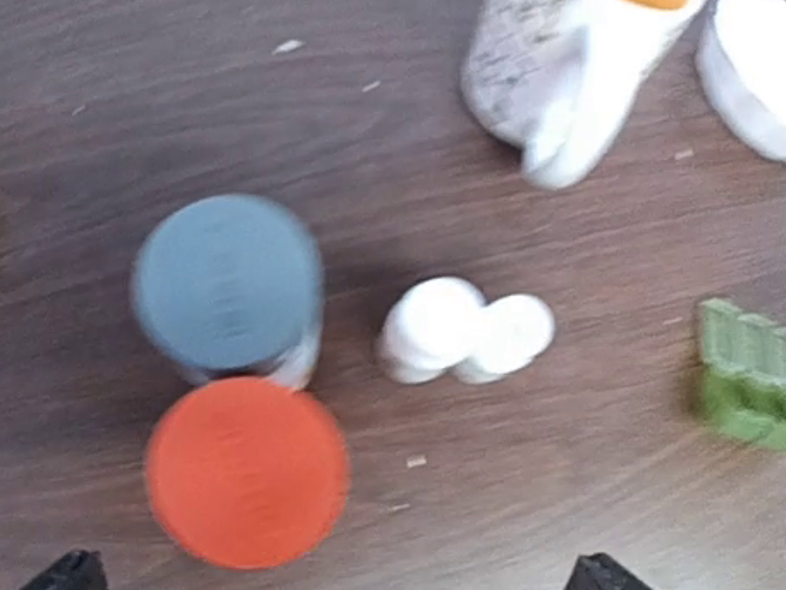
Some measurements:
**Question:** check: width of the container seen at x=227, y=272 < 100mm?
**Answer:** yes

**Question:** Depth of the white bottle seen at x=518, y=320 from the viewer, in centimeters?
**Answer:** 22.0

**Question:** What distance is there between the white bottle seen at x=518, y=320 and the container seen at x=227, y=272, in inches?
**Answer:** 4.7

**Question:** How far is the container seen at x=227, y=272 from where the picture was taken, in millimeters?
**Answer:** 160

